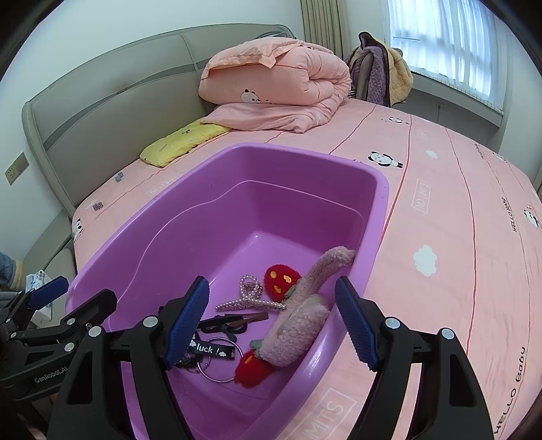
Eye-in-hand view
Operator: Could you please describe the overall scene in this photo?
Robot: A black gripper is positioned over an open purple plastic bin resting on a bed with a pink patterned cover. The bin holds a few small items, including something plush and some dark accessories. Behind it are a grey headboard, a folded pink quilt, a yellow cloth and a window with curtains.
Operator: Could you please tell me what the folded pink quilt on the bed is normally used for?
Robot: It is normally used to keep a person warm while sleeping.
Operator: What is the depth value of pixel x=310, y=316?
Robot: Pixel x=310, y=316 sits about 5.8 in away.
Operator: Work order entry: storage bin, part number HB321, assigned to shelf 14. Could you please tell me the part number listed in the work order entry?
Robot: The part number listed is HB321.
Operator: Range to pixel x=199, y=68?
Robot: Depth: 32.5 in.
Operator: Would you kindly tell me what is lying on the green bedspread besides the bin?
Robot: The bedspread is pink, not green; a folded quilt and a yellow cloth are among the things on it.
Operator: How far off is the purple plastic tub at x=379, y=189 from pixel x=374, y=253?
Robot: I get 3.5 in.
